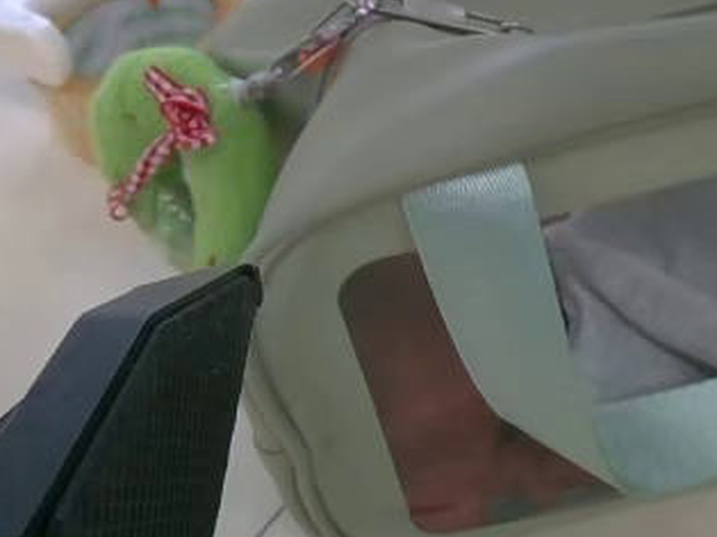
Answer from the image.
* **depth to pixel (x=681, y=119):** 168 millimetres
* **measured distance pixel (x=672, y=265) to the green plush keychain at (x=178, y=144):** 149 millimetres
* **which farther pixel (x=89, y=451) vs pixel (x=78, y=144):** Pixel (x=78, y=144)
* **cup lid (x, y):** Cup lid not found
